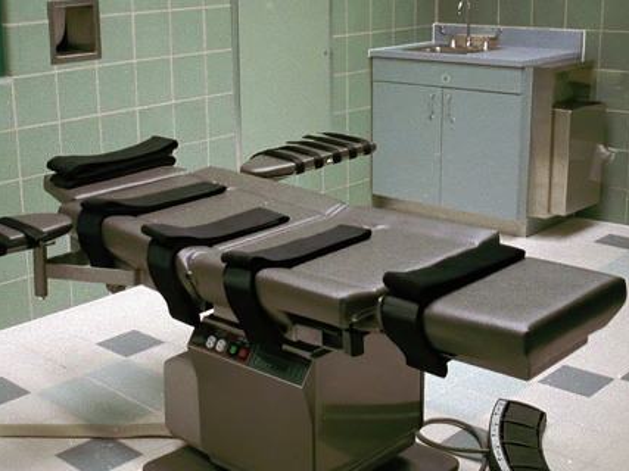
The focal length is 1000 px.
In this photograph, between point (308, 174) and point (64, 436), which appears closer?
point (64, 436)

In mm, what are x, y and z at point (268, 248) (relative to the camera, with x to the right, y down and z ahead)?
(-113, 31, 2455)

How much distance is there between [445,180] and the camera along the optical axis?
526 centimetres

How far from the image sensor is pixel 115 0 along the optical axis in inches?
162

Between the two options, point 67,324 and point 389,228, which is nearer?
point 389,228

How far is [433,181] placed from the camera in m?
5.32

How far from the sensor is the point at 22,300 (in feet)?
13.2

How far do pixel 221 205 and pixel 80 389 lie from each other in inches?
40.3

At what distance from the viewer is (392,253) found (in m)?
2.42

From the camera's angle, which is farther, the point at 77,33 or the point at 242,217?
the point at 77,33

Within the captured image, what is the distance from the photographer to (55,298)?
4158mm

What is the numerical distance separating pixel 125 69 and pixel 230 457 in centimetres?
207

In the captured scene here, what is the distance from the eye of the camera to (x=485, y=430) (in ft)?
10.4

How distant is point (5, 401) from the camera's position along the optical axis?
3.38 m

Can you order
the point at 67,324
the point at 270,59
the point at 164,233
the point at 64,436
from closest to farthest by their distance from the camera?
1. the point at 164,233
2. the point at 64,436
3. the point at 67,324
4. the point at 270,59

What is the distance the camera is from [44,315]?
4141 mm

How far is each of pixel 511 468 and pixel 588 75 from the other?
2999mm

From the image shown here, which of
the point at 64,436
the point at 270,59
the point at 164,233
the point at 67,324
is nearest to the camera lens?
the point at 164,233

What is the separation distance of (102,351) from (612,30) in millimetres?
3071

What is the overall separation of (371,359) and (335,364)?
0.49 ft

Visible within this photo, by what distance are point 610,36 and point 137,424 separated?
3300mm

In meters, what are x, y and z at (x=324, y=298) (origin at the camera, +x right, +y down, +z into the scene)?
(0.02, 0.13, 2.14)

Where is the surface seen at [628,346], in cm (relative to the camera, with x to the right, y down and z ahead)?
(119, 42, 382)
